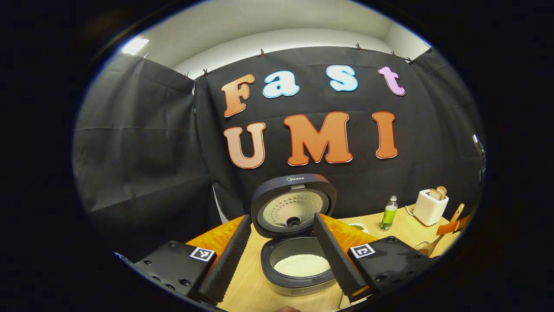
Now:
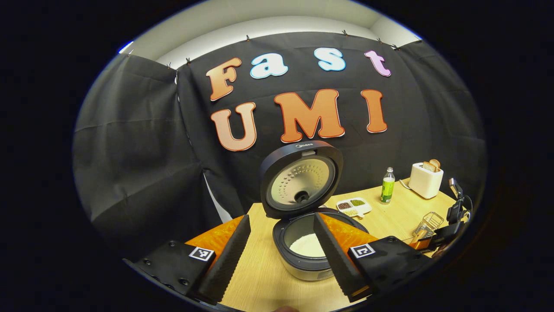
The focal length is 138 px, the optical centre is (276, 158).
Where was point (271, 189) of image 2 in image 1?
[262, 213]
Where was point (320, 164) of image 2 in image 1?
[313, 196]
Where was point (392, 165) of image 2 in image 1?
[397, 193]
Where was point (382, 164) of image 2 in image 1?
[387, 191]
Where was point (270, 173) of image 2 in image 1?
[262, 200]
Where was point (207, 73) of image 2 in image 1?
[223, 88]
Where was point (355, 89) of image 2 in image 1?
[367, 111]
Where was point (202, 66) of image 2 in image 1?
[218, 80]
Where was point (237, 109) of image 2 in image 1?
[248, 128]
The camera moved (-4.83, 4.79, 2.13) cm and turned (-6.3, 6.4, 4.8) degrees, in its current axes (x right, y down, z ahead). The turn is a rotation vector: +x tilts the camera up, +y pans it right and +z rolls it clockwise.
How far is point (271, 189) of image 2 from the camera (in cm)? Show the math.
Match in image 1: (262, 213)
Lens distortion: too large to triangulate
Depth ≈ 32.3 cm
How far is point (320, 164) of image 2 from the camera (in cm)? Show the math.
Match in image 1: (313, 196)
Lens distortion: too large to triangulate
Depth ≈ 32.7 cm
